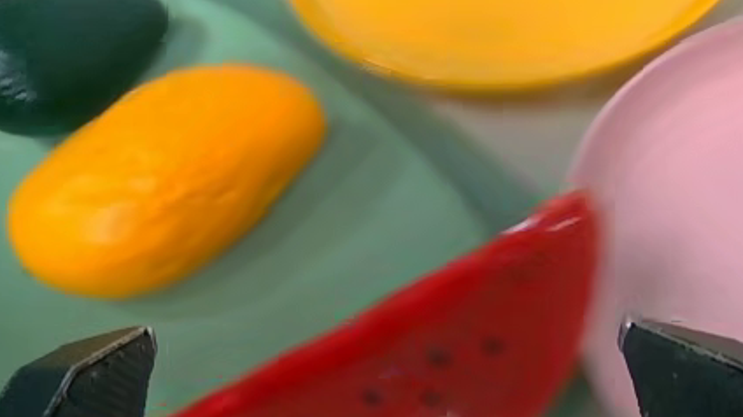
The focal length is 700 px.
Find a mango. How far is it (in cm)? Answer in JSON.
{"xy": [146, 193], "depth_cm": 21.2}
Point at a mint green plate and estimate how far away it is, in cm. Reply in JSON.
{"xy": [398, 197], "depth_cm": 25.5}
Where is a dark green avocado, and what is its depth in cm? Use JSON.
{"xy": [44, 56], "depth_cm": 26.0}
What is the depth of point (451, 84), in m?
0.26
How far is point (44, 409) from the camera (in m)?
0.07
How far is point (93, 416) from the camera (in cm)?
7.7
